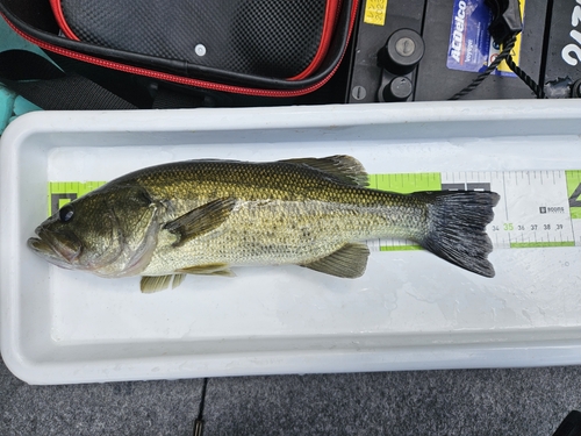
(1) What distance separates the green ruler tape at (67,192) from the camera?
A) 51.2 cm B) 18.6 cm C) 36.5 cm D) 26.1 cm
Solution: A
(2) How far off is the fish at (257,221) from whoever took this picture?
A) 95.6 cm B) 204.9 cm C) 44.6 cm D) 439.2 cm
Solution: C
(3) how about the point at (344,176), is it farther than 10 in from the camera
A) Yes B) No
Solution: A
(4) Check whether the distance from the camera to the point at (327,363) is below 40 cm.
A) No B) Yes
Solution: A
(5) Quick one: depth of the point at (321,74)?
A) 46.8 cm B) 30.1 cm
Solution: A
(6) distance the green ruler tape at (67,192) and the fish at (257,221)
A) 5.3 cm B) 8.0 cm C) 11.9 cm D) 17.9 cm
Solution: D
